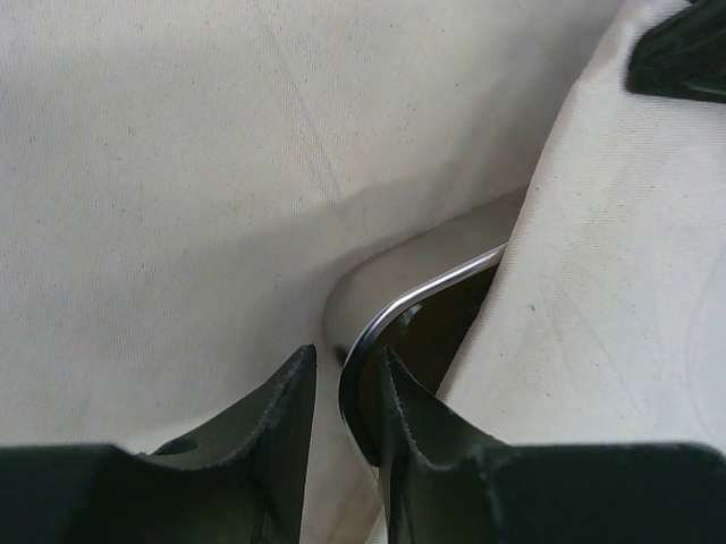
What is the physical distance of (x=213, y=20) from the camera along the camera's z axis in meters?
0.116

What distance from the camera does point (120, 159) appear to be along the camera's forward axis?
119mm

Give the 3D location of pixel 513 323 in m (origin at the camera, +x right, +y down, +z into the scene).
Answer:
(0.040, 0.014, 0.125)

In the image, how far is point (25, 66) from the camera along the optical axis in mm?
105

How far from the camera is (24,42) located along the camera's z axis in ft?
0.340

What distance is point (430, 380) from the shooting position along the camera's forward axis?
0.531ft

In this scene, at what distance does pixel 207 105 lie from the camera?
0.122 meters

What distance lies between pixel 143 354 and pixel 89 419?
0.028m

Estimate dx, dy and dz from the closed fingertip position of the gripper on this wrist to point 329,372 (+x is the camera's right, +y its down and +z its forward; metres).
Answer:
(-0.007, 0.012, 0.019)

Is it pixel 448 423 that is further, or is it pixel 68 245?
pixel 68 245

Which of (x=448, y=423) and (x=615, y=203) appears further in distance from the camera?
(x=615, y=203)

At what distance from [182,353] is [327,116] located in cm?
8.9

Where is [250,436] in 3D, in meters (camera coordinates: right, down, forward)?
(-0.020, 0.027, 0.074)

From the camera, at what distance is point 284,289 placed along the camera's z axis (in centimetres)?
14.9

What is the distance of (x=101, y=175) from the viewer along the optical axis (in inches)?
4.65

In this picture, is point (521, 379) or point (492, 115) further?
point (492, 115)

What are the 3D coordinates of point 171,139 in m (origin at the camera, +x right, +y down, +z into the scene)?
(-0.055, -0.038, 0.122)

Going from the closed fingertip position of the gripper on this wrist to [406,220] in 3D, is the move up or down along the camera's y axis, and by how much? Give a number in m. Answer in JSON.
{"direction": "up", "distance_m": 0.044}

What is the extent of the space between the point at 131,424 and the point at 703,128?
196 mm

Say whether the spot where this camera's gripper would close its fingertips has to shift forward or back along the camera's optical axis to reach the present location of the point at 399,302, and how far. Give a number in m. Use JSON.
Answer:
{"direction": "back", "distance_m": 0.030}

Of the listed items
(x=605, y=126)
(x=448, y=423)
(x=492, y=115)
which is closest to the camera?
(x=448, y=423)

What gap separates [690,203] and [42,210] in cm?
18.3

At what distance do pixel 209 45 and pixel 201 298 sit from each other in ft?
0.240

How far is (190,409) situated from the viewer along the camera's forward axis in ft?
0.494

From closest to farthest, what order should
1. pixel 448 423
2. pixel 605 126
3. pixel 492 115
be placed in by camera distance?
pixel 448 423 → pixel 605 126 → pixel 492 115

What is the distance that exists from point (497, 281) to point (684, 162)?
64 millimetres

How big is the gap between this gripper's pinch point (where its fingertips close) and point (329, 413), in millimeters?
40
